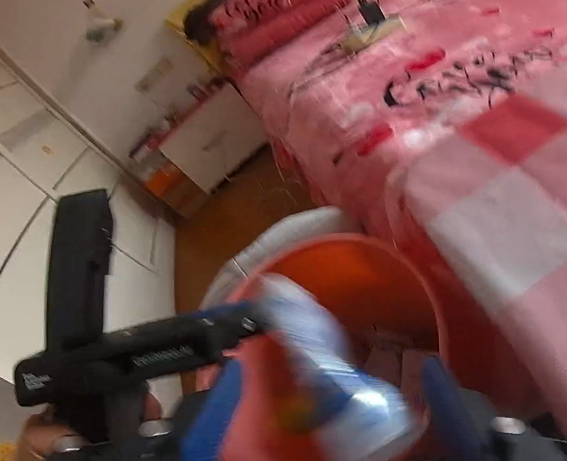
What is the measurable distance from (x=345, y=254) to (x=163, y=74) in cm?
199.8

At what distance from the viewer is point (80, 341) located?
13.0 centimetres

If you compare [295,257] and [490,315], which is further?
[295,257]

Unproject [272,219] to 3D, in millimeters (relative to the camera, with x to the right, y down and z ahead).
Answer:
(-44, -45, 1344)

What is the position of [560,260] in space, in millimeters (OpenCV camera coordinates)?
(107, 8, 95)

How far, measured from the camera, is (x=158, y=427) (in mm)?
76

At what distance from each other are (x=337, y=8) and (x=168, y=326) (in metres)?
1.607

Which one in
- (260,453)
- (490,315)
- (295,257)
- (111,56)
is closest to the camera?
(490,315)

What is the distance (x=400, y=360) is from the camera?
301mm

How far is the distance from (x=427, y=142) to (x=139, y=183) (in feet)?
6.791

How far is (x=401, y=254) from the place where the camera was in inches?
8.65

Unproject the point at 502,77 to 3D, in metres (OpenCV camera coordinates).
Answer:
(0.269, -0.214, 0.324)

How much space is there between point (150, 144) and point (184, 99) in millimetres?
391

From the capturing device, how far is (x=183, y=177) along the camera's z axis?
1.824 m

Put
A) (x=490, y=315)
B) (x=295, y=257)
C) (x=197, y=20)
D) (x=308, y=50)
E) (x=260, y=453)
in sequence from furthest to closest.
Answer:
1. (x=197, y=20)
2. (x=308, y=50)
3. (x=295, y=257)
4. (x=260, y=453)
5. (x=490, y=315)

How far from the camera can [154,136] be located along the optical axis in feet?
6.011

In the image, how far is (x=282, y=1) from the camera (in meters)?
1.216

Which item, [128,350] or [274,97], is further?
[274,97]

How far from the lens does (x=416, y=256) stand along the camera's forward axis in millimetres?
214

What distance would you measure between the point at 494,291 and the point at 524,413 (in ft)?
0.420

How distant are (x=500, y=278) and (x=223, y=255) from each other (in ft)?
4.521

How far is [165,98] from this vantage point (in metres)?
1.880

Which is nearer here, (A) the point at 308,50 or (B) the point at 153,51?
(A) the point at 308,50
